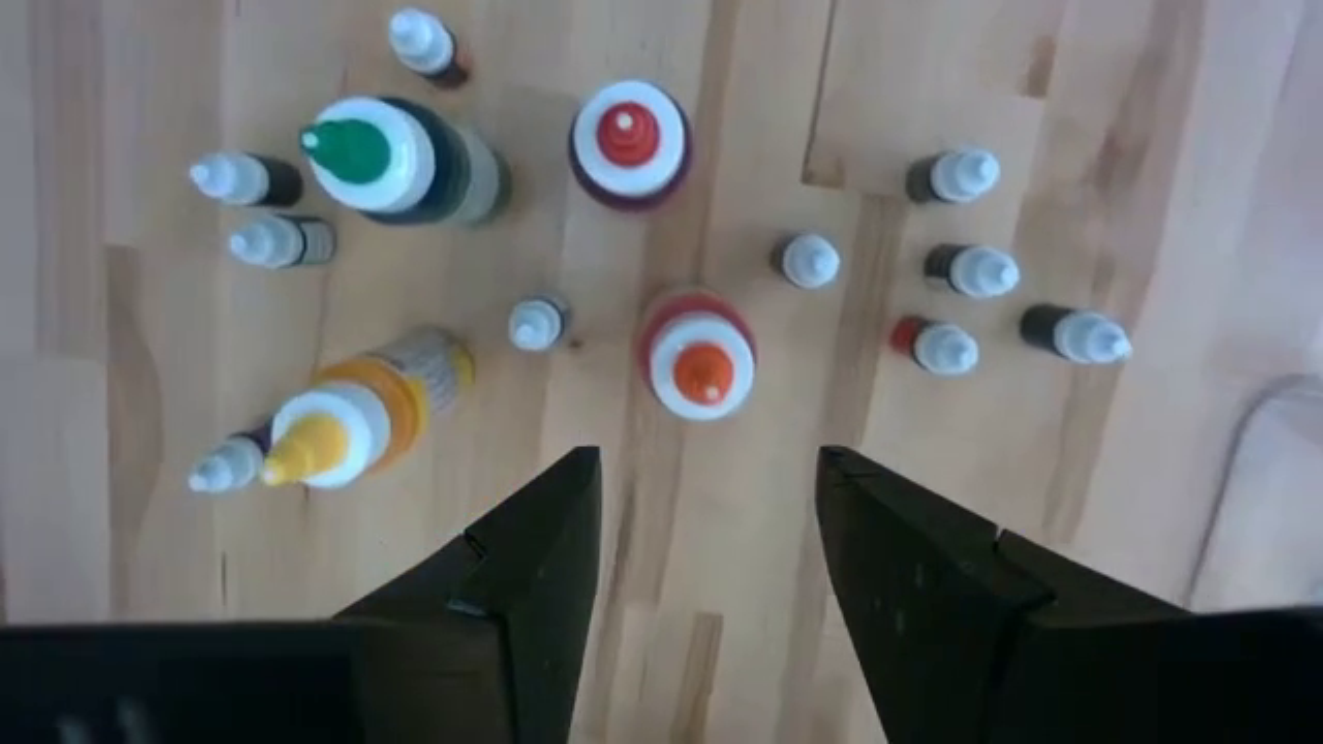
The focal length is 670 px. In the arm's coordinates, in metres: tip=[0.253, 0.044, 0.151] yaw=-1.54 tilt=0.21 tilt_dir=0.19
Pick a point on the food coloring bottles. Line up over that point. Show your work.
Food coloring bottles: at (701, 356)
Where the gripper would land: (707, 408)
Gap right in the picture ~ -0.002 m
Gap up in the picture ~ 0.012 m
Picture right, in the arm's axes = (cos(yaw), sin(yaw)) = (cos(-1.54), sin(-1.54)) = (0.031, -1.000)
Picture up, in the arm's axes = (-sin(yaw), cos(yaw)) = (1.000, 0.031)
Move = gap right * picture right + gap up * picture up = -0.002 * (0.031, -1.000) + 0.012 * (1.000, 0.031) = (0.012, 0.002) m
New position = tip + move = (0.253, 0.044) + (0.012, 0.002) = (0.265, 0.046) m
Distance to move = sqrt(0.012**2 + 0.002**2) = 0.012 m
Lined up to begin with (within 0.02 m)? 0.012 < 0.02, so yes
